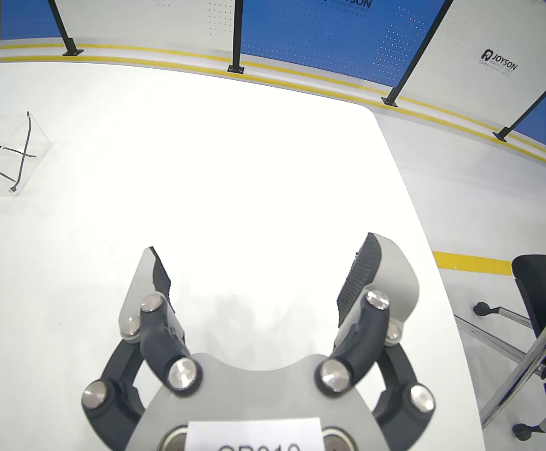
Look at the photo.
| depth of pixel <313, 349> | 7 inches. |
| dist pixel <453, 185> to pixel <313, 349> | 81 inches. |
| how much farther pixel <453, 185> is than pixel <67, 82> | 47 inches. |
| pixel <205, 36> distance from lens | 65 inches. |
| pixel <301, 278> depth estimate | 8 inches. |
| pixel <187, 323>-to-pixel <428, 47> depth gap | 54 inches. |
